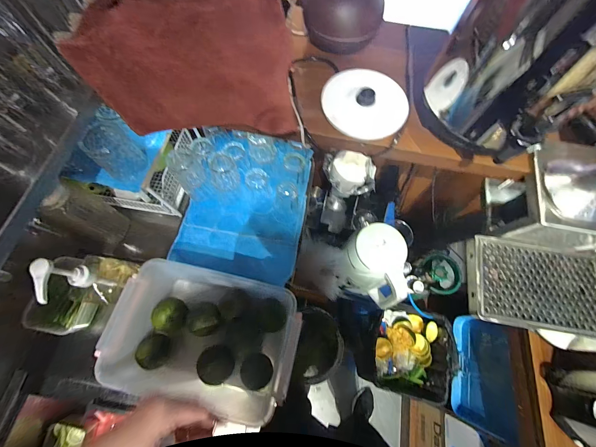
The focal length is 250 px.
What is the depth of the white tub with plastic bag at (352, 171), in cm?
80.0
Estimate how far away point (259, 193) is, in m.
0.683
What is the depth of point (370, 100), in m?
0.466
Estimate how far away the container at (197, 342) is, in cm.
58.3
